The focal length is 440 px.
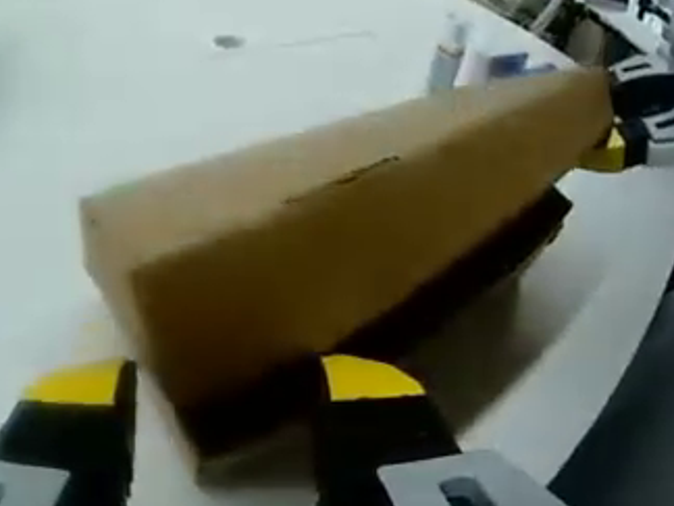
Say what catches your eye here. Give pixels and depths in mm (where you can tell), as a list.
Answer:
- lid [344,221]
- shoe box [365,294]: 124 mm

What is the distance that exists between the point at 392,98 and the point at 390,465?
493 millimetres

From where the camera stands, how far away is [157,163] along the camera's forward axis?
359mm

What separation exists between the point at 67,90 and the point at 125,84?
7.0 cm

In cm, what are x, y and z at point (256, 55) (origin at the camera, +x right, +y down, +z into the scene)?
(-9.8, -25.5, 52.3)

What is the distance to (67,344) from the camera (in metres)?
0.238

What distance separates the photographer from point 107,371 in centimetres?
9.6

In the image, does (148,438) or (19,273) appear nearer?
(148,438)

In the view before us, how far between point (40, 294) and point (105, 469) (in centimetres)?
24.7

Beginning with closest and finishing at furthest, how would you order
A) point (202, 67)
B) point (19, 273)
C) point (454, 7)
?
point (19, 273)
point (202, 67)
point (454, 7)

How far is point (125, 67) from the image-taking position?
1.481ft

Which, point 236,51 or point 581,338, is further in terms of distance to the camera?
point 236,51

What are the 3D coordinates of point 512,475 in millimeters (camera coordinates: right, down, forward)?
(33, 40, 66)

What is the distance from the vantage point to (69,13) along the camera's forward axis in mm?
530

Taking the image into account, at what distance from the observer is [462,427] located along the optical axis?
0.270 meters

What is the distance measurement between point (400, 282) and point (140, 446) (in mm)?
182

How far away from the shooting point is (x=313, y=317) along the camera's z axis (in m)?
0.119

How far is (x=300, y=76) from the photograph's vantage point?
1.652 feet
